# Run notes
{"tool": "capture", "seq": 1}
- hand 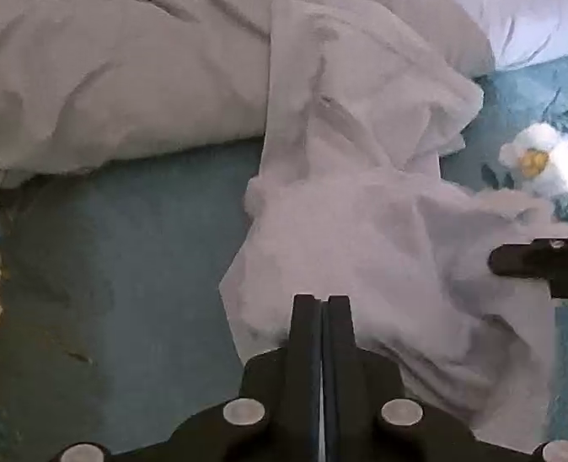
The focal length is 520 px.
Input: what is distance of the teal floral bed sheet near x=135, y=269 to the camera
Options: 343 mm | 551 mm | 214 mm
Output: 343 mm
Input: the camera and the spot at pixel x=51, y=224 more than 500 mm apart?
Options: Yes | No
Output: No
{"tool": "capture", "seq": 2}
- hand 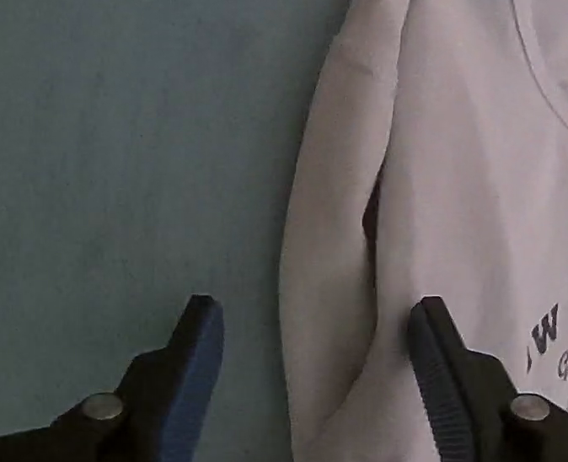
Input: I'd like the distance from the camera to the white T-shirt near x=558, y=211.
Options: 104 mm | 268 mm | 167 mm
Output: 167 mm
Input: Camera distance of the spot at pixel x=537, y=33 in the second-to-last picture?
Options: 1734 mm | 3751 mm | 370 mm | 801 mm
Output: 370 mm
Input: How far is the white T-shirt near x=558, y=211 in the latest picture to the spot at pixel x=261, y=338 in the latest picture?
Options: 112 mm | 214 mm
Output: 112 mm
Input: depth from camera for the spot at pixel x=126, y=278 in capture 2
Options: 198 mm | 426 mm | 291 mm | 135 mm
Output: 135 mm
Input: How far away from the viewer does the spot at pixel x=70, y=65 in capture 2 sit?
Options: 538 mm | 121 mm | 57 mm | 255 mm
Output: 121 mm
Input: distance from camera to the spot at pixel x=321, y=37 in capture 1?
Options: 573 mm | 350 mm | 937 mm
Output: 350 mm
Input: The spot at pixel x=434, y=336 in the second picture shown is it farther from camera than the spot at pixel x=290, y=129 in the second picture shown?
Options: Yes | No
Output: No
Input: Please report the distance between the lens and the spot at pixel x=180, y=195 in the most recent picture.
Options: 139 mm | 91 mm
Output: 139 mm
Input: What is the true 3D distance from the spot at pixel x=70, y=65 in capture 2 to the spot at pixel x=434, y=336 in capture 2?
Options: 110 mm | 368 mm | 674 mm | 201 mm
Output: 110 mm
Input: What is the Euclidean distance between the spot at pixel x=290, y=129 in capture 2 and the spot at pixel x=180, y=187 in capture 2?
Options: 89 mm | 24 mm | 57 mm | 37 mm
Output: 37 mm
